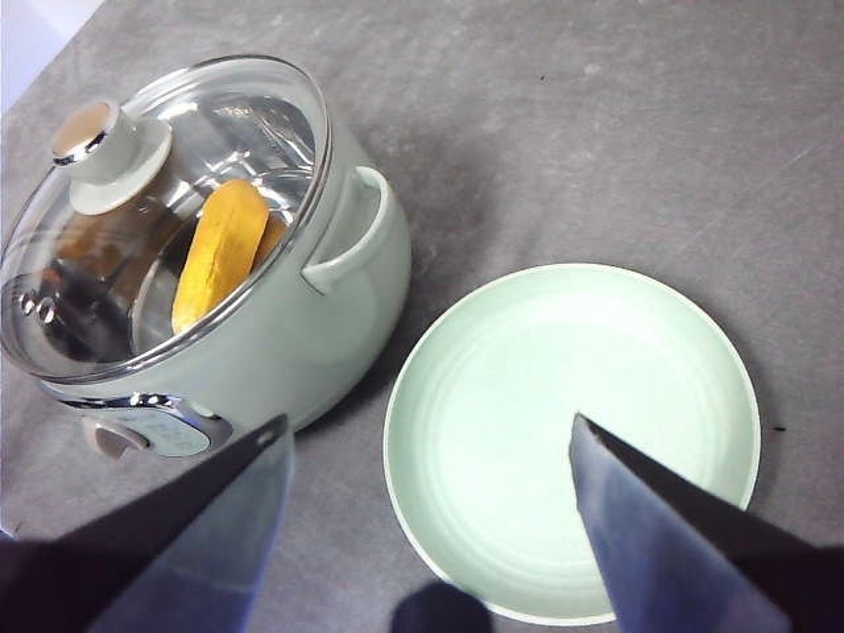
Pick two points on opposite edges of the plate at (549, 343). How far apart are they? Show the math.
Actual size ~ 19.9 cm
Opposite edges: (420, 556), (707, 316)
Apparent size = sqrt((707 - 420)**2 + (556 - 316)**2) = 374 px
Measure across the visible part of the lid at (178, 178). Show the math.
Actual size ~ 24.1 cm
Opposite edges: (45, 378), (259, 57)
Apparent size = sqrt((259 - 45)**2 + (378 - 57)**2) = 386 px
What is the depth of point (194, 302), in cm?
38.4
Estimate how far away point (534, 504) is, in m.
0.327
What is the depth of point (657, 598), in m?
0.093
